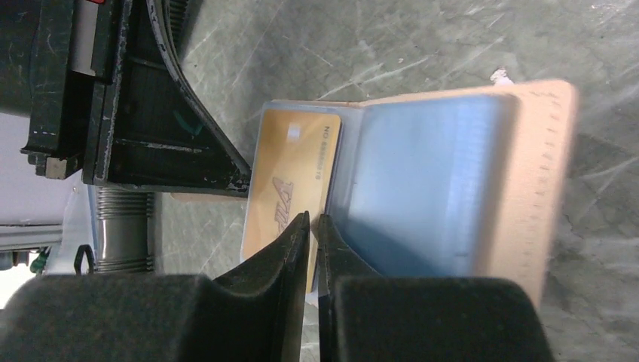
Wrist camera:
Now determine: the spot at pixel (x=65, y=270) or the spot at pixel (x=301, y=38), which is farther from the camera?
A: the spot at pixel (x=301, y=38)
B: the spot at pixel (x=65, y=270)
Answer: B
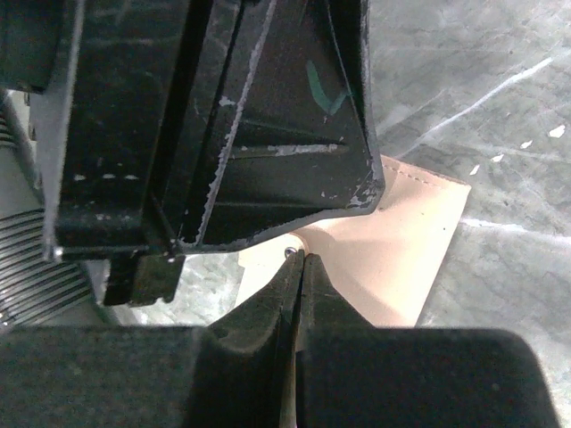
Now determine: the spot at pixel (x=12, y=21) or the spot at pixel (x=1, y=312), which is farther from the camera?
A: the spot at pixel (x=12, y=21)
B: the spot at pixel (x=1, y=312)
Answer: B
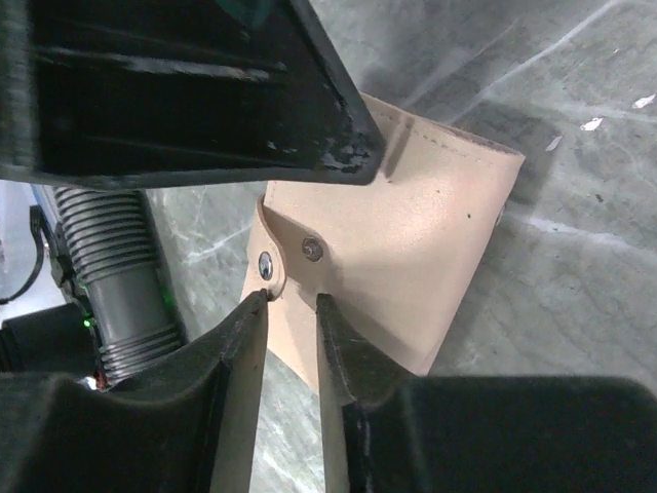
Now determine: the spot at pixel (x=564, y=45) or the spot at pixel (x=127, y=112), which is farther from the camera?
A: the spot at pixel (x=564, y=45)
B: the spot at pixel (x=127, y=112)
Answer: A
